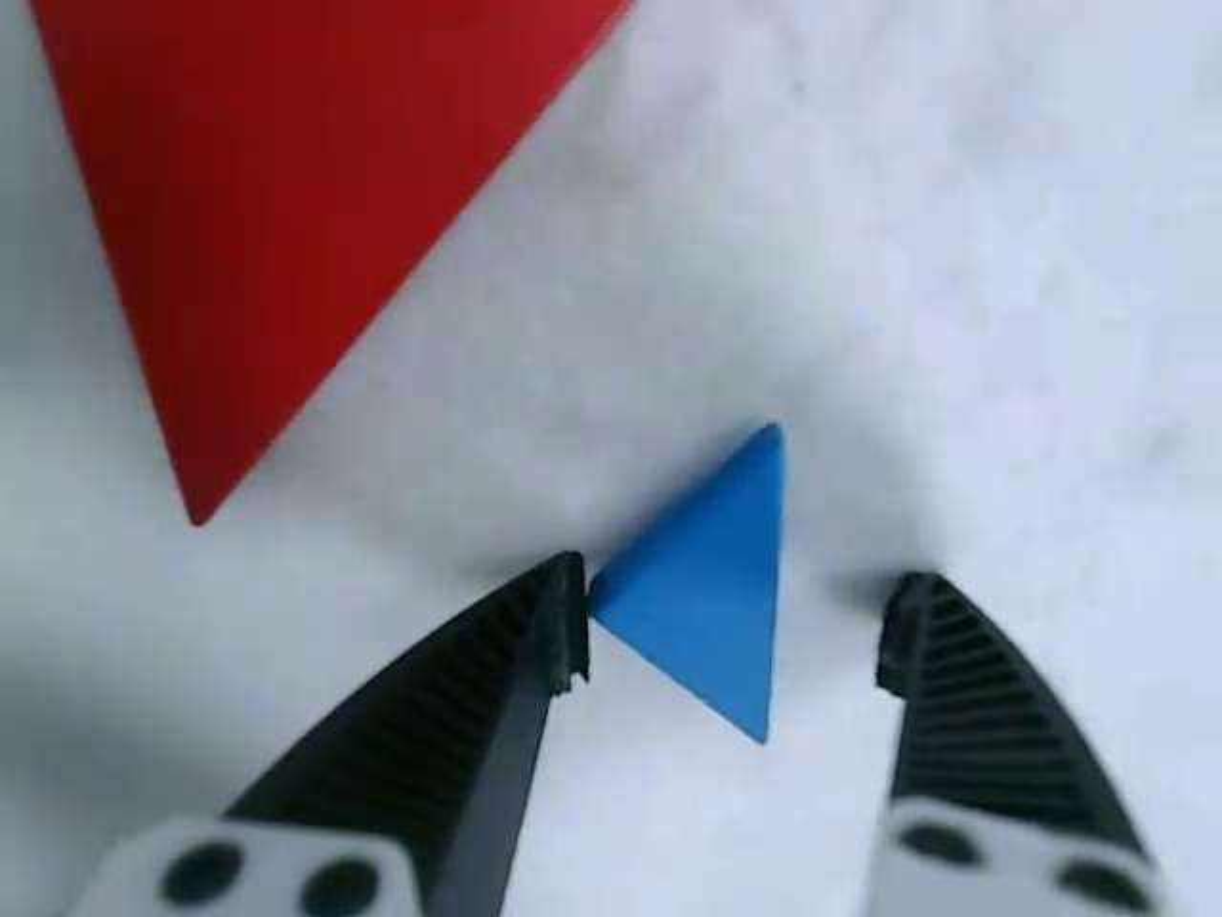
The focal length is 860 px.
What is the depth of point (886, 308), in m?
0.10
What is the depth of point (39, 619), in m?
0.13
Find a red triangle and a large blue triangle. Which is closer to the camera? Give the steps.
Red triangle: pixel (277, 151), depth ≈ 9.3 cm
Large blue triangle: pixel (684, 597), depth ≈ 11.6 cm
Compare the depths: 9.3 < 11.6
Closer to the camera: red triangle
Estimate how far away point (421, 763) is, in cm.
8.8
